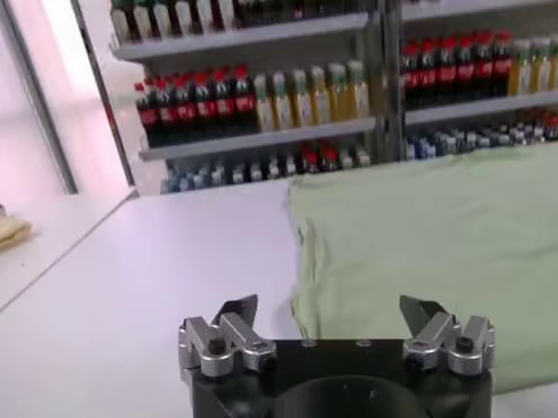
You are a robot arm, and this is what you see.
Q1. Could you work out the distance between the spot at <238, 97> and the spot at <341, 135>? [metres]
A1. 0.49

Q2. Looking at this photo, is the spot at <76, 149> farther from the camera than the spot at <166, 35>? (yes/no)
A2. yes

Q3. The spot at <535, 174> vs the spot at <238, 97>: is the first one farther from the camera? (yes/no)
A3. no

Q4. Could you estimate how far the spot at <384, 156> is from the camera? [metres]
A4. 1.38

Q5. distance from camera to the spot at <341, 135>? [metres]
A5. 1.63

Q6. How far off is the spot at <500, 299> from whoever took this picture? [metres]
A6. 0.29

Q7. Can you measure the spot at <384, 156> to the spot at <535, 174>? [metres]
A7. 0.89

